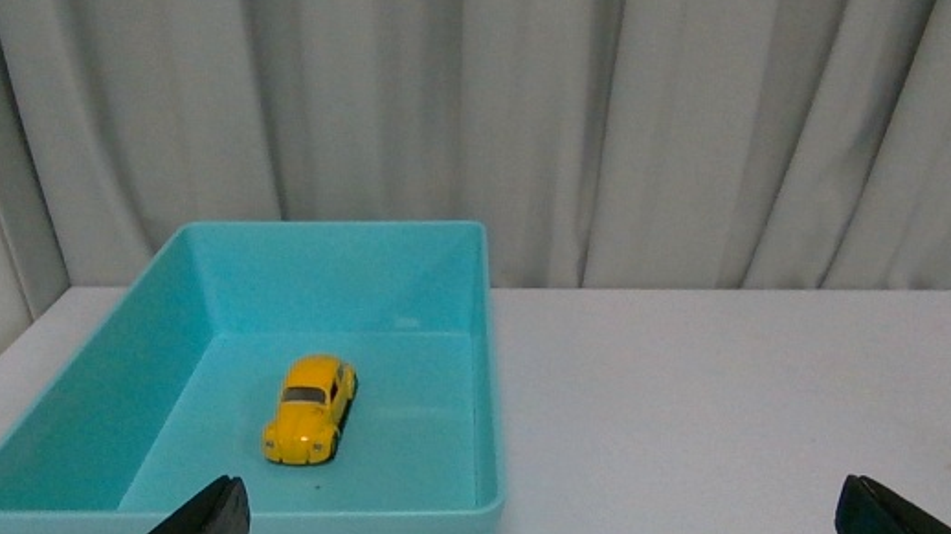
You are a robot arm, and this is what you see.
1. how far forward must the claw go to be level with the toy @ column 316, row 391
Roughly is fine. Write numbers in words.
thirty-one centimetres
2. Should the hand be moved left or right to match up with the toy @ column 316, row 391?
left
